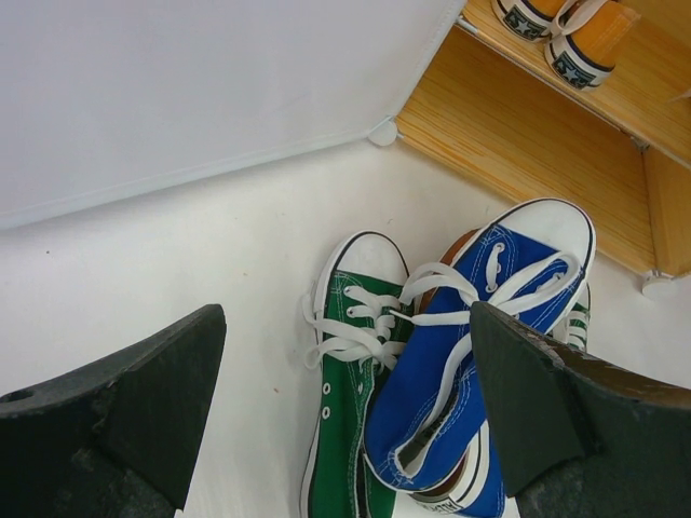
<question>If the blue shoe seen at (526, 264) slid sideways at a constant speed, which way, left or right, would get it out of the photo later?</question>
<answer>left</answer>
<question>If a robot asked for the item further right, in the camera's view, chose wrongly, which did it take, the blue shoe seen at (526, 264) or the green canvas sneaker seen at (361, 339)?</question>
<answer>the green canvas sneaker</answer>
